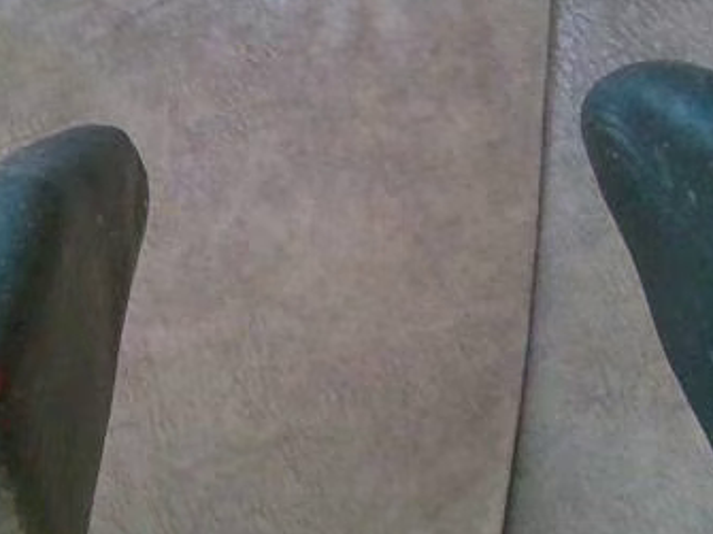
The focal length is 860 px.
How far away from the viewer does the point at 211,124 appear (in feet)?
0.863

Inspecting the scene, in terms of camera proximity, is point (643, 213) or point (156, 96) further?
point (156, 96)

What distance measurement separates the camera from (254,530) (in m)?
0.254

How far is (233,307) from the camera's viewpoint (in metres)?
0.255

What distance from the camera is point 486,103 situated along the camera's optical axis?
28.3 cm

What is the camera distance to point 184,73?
0.871ft

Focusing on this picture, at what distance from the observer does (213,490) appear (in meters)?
0.252

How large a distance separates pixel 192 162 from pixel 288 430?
86mm

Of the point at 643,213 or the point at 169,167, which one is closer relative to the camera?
the point at 643,213

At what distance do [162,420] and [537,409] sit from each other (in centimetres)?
11.3

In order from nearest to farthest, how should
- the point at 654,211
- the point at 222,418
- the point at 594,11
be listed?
the point at 654,211, the point at 222,418, the point at 594,11

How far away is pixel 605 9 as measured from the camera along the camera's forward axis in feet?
0.968

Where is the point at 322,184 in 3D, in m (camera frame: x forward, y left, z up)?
(0.265, 0.011, 0.027)

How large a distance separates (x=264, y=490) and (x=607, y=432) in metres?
0.104

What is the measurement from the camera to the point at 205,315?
0.832ft

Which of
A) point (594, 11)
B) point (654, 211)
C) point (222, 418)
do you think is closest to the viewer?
point (654, 211)

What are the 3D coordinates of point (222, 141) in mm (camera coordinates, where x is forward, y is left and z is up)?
(262, 42, 40)

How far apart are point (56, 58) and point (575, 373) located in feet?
0.626

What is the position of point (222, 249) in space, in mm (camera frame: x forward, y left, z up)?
(257, 41, 6)

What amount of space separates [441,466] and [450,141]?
0.330ft

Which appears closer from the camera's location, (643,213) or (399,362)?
(643,213)

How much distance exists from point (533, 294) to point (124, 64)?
14.9cm

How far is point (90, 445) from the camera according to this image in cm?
7.6
